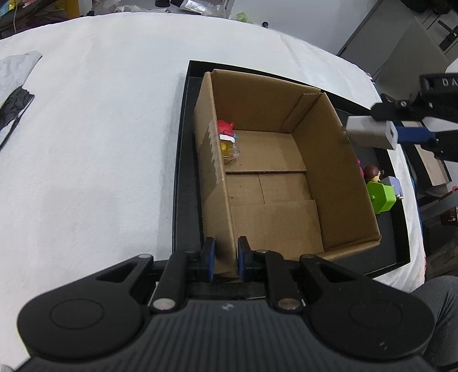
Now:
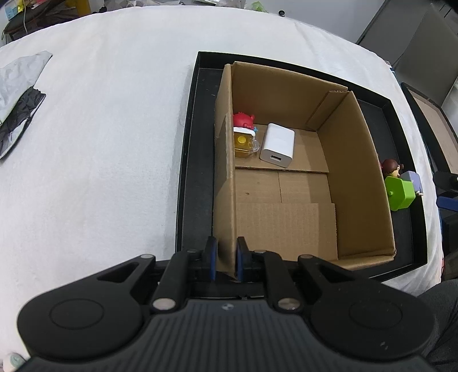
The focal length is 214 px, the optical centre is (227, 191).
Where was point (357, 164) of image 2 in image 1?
[341, 170]
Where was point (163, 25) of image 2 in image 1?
[155, 32]
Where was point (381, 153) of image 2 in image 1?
[361, 158]
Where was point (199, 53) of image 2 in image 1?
[190, 62]
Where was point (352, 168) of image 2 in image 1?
[336, 173]
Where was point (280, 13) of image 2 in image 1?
[264, 24]
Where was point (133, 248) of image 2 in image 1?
[127, 252]
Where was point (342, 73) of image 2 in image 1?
[325, 85]
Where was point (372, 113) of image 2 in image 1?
hidden
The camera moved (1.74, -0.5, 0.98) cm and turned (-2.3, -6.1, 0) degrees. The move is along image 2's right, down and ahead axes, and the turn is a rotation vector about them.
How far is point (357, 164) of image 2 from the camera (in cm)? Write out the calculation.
Same point in image 1: (341, 170)
Lens distortion: too large to triangulate
Estimated depth: about 20.5 cm
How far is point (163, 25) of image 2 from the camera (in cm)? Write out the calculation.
Same point in image 1: (155, 32)
Lens distortion: too large to triangulate
Estimated depth: about 35.1 cm
